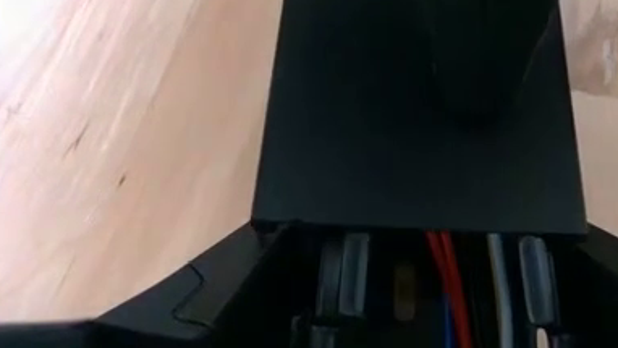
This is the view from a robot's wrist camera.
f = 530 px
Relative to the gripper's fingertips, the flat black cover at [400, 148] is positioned 0.005 m to the left, 0.023 m up and 0.013 m back.
